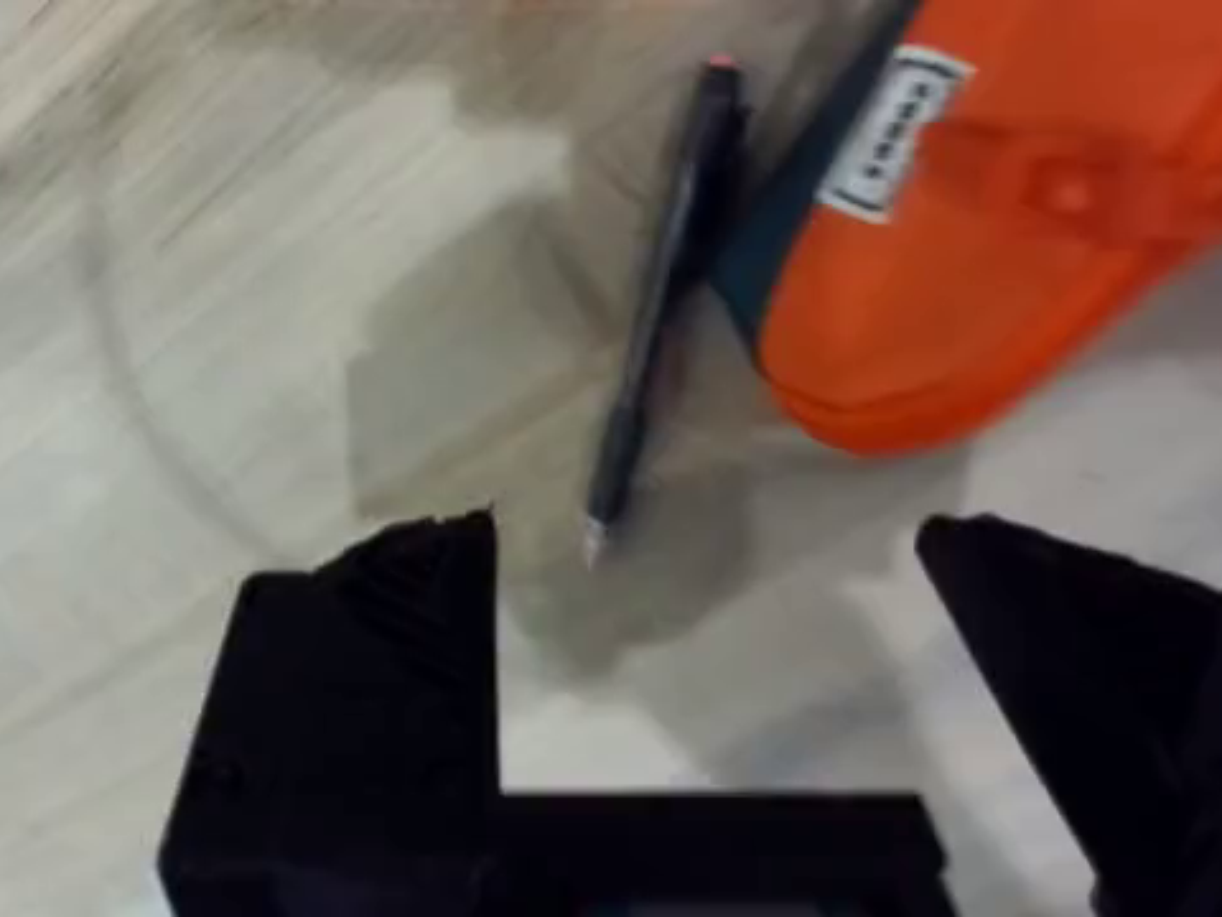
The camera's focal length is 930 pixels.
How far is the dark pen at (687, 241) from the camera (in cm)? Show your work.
True size ≈ 14.0 cm
Endpoints: (605, 549), (735, 62)
Size in the image = √((735 − 605)² + (549 − 62)²) = 504 px
Depth = focal length × true size / size in the image = 930 × 14.0 / 504 = 25.8 cm
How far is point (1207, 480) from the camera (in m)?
0.276
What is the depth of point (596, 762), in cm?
31.2
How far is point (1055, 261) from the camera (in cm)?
17.1
